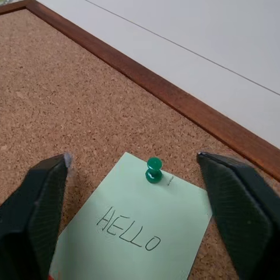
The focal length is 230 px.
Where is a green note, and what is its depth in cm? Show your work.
Location: (137, 230)
Endpoints: (78, 211), (196, 257)
Span in the image = √((196 − 78)² + (257 − 211)²) = 127 px
Actual span ≈ 5.2 cm
Distance from the camera = focal length × actual span / span in the image = 230 × 5.2 / 127 = 9.4 cm
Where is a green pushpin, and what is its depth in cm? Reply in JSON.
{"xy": [154, 170], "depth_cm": 10.4}
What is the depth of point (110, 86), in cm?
16.3
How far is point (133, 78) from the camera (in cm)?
16.7
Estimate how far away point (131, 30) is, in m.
0.242
